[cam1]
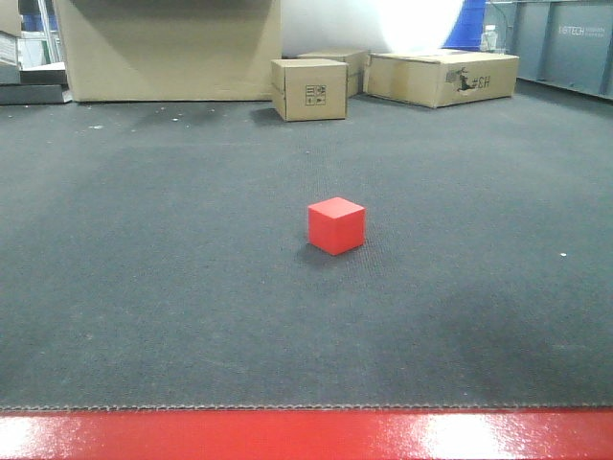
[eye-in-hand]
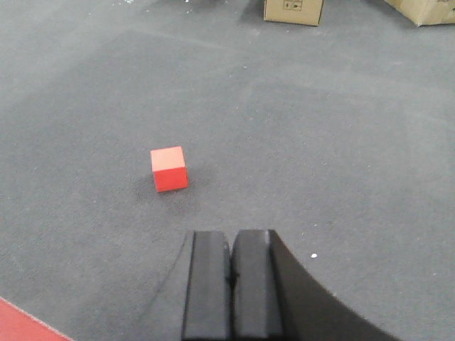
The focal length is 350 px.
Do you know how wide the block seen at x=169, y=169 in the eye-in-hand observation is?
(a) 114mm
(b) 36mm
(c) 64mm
(b) 36mm
